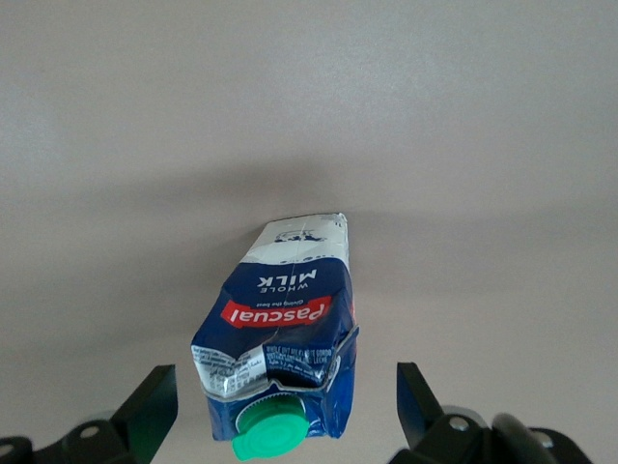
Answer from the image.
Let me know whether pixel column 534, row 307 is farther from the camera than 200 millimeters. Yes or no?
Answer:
yes
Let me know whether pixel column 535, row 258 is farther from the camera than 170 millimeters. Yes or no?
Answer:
yes
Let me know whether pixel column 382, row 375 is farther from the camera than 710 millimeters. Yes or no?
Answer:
no
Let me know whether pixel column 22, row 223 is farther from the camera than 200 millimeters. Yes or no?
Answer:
yes
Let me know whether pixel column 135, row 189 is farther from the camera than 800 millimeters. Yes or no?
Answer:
no
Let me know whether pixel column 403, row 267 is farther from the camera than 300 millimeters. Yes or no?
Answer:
yes
